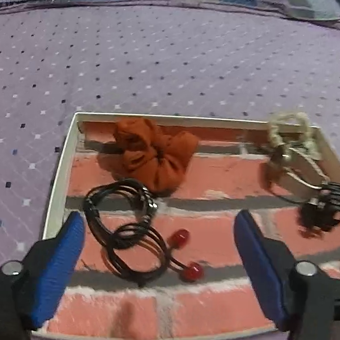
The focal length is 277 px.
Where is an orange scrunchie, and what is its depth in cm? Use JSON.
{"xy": [150, 154], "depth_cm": 27.6}
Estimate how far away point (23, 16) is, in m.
0.686
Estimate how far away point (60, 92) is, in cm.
40.0
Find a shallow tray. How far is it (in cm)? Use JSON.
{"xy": [64, 161], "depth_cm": 26.4}
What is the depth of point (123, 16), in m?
0.704
